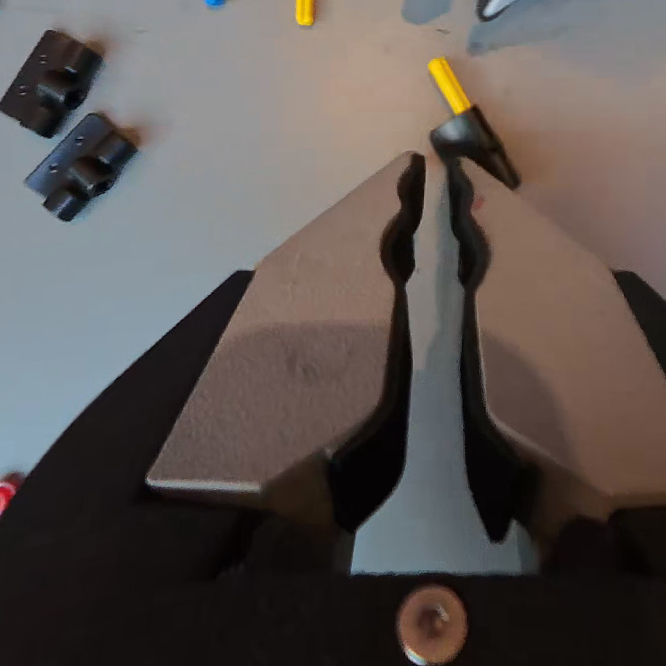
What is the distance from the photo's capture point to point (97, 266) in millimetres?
160

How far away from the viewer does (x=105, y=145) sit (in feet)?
0.48

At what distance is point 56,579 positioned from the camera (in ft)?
0.22

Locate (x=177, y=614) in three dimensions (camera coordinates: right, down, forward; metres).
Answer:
(-0.012, 0.023, 0.060)

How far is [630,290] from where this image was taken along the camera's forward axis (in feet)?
0.28

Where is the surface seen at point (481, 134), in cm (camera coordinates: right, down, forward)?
(3.9, -5.3, 14.2)

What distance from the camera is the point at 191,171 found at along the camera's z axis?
0.506 ft

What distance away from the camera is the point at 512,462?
70 mm

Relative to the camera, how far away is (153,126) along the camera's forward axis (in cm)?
15.3

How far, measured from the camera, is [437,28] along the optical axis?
0.14m

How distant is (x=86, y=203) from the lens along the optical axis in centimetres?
15.3
